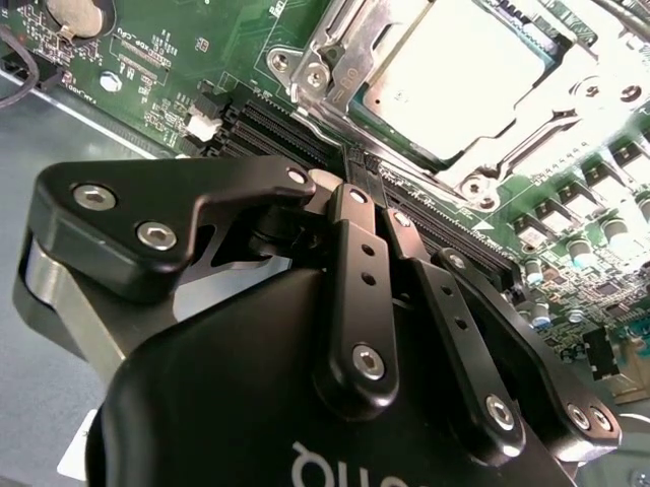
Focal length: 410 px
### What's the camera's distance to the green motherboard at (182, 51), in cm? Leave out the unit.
14.2

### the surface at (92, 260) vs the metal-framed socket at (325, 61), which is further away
metal-framed socket at (325, 61)

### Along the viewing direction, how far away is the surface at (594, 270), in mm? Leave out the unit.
175

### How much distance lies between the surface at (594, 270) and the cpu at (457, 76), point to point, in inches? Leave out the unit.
4.5

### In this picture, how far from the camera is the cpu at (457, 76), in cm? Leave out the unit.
12.2

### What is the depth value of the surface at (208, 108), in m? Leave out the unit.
0.134

